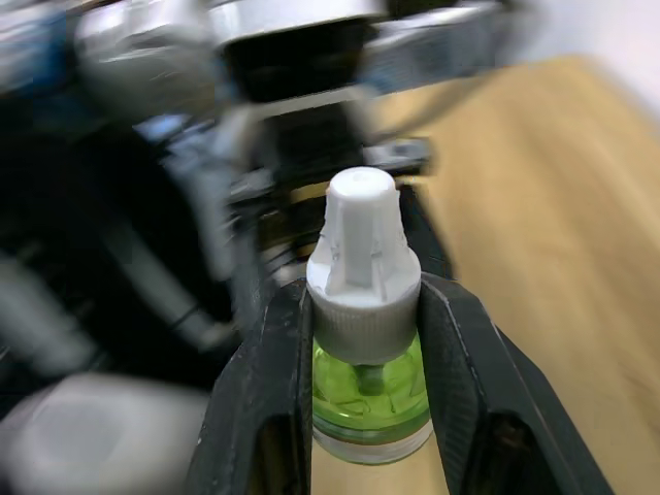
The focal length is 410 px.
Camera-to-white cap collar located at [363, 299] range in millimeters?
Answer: The camera is 80 millimeters from the white cap collar located at [363, 299].
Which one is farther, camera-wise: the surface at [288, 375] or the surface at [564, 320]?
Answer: Probably the surface at [564, 320].
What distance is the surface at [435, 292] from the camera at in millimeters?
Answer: Estimated at 81 millimeters.
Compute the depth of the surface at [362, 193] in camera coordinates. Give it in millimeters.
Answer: Around 76 millimeters.
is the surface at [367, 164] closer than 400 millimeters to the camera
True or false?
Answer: true
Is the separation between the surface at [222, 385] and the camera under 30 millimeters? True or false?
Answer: false
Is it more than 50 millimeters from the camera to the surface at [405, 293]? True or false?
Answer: true
